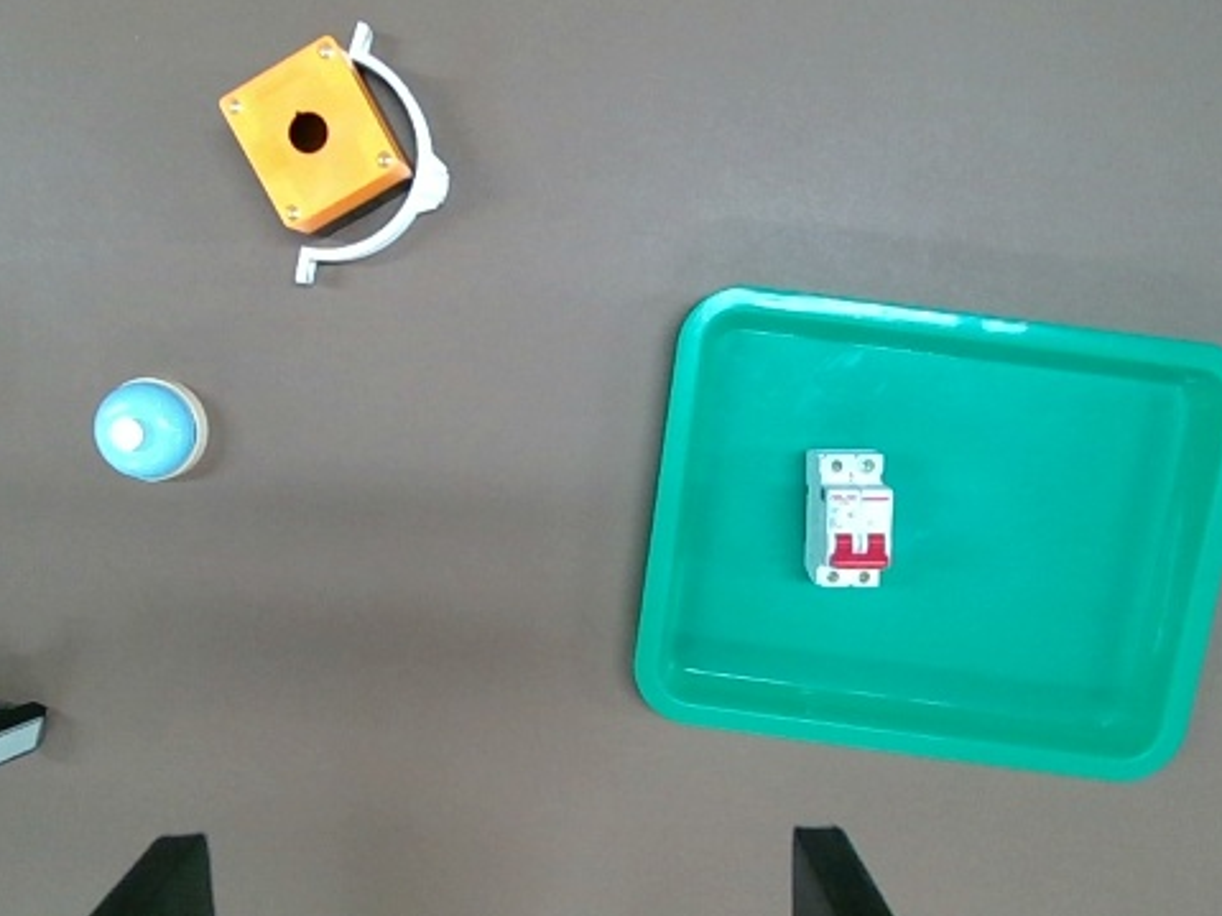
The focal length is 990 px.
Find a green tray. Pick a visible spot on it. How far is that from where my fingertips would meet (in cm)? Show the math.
Where the fingertips would meet: at (502, 848), depth ≈ 16.4 cm
Green tray: at (764, 639), depth ≈ 61.7 cm
Forward = object depth − fingertip depth = 61.7 − 16.4 = 45.3 cm
Right of the fingertips ≈ 13.4 cm
Down from the fingertips ≈ 3.4 cm
Total distance = √(forward² + right² + down²) = √(45.3² + 13.4² + 3.4²) = 47.4 cm
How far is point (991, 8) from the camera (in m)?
0.56
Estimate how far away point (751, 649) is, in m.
0.62
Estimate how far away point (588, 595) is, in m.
0.62
